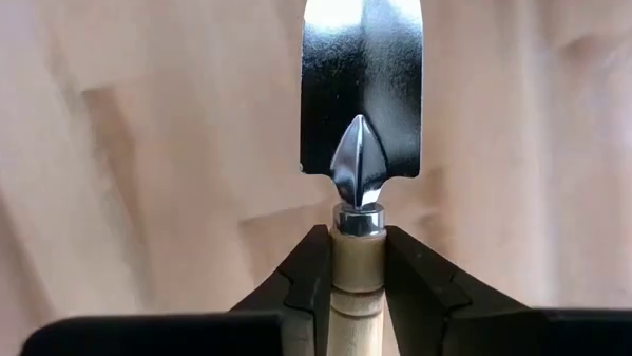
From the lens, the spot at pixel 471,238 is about 156 mm away.
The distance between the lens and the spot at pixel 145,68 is 140 mm.
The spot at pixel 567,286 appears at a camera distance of 161 mm.
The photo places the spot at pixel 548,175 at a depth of 149 mm.
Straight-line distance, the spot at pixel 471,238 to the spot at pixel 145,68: 159 mm.
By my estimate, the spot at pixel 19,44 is 139 mm from the camera.
